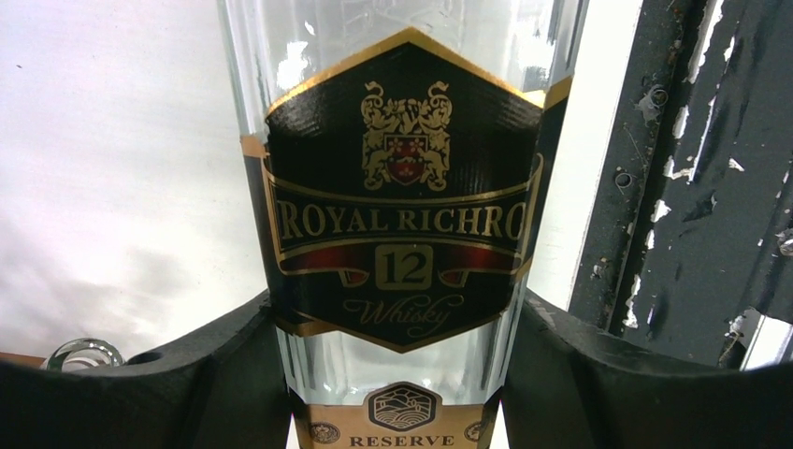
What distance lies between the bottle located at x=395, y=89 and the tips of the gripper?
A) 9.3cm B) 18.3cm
A
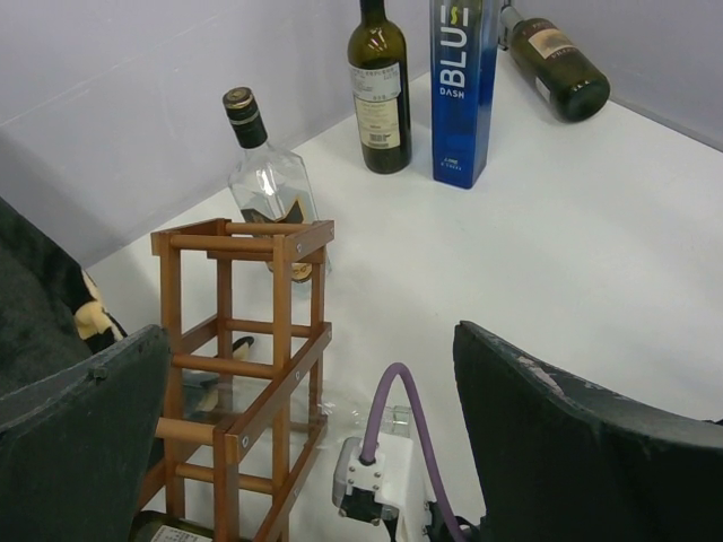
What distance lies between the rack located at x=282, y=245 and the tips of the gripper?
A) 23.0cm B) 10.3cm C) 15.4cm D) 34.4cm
A
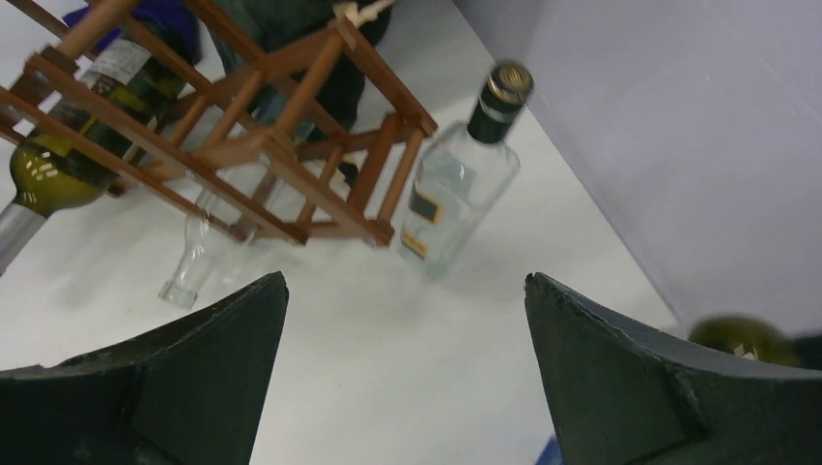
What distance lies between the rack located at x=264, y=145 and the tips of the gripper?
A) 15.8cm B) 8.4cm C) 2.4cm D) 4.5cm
A
